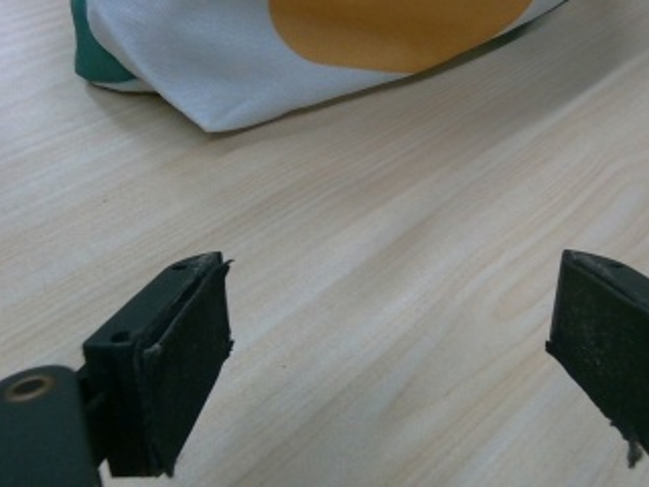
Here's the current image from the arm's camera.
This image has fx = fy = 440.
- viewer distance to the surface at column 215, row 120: 0.166 m
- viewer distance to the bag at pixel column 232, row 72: 0.157 m
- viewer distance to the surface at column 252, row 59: 0.155 m
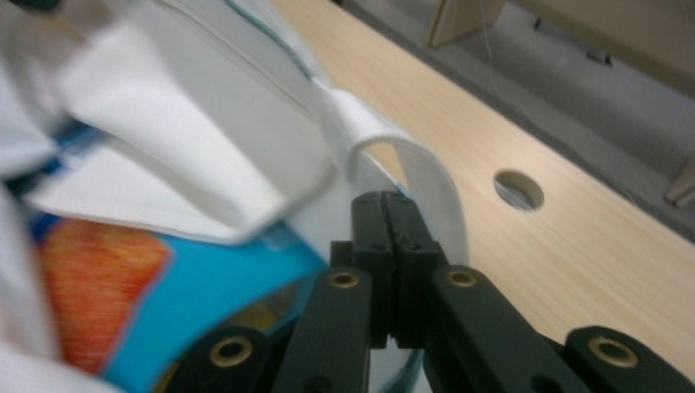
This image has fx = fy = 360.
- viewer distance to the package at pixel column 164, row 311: 0.138 m
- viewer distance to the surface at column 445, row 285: 0.067 m
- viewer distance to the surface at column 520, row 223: 0.316 m
